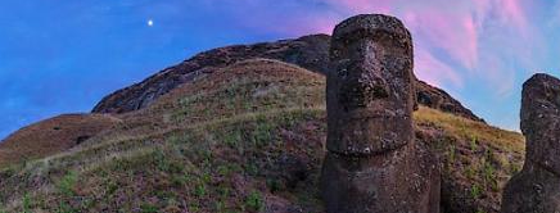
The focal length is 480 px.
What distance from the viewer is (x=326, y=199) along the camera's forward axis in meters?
11.8

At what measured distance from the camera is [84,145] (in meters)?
29.6

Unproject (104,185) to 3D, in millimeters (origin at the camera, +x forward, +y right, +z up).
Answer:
(12982, -4958, -2220)

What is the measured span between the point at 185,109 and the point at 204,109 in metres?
2.23

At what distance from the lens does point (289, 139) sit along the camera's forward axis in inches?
642

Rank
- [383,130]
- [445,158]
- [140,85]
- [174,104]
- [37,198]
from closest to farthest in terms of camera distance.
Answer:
[383,130] < [37,198] < [445,158] < [174,104] < [140,85]

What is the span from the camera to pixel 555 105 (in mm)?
10565

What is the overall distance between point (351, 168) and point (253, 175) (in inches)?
127

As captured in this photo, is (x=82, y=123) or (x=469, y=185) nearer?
(x=469, y=185)

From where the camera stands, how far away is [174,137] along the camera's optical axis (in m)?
21.5

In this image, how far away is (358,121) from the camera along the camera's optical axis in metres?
11.3

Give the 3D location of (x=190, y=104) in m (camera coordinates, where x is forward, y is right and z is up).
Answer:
(35.58, -6.83, 0.13)

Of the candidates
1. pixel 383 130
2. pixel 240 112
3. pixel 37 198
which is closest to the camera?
pixel 383 130

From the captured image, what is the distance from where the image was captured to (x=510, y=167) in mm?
17266

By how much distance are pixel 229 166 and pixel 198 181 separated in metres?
1.51

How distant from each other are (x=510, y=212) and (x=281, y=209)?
15.8ft

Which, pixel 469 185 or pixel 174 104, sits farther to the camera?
pixel 174 104

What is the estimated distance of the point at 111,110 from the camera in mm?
67648

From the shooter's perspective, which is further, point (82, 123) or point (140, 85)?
point (140, 85)

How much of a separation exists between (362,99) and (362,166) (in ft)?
5.03

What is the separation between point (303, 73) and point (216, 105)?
1455cm

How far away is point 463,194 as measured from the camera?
1417 centimetres

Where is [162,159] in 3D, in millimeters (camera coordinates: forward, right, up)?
(14639, -3712, -1666)
